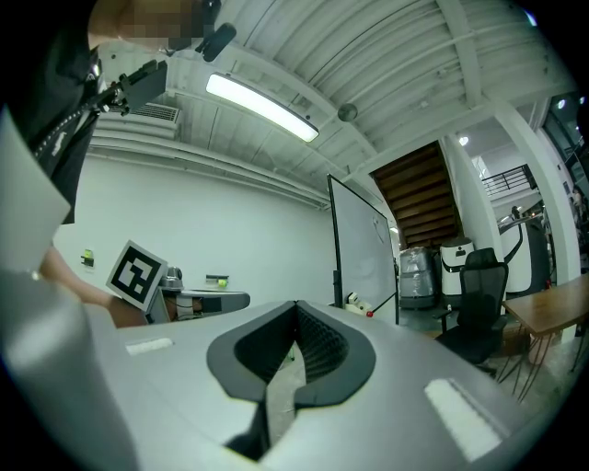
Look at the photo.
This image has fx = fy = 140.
In this picture, how far from the camera is the white panel located at (363,247)?
Answer:
Approx. 0.88 meters
does the spot at pixel (356,189) sit closer to the lens than the spot at pixel (386,205) does
(yes/no)
Answer:
Yes
How far does the camera sit from the spot at pixel (360,182)?
Answer:
Approx. 2.32 meters
For this image, determine the depth of the spot at pixel (326,264).
Answer:
Approx. 2.92 meters
The spot at pixel (268,276) — depth?
Answer:
Approx. 2.09 meters
How far away from the viewer does the spot at pixel (390,256) sit?
Answer:
Approx. 1.29 meters
What depth does the camera see the spot at pixel (421,284) at?
Answer:
Approx. 1.74 meters
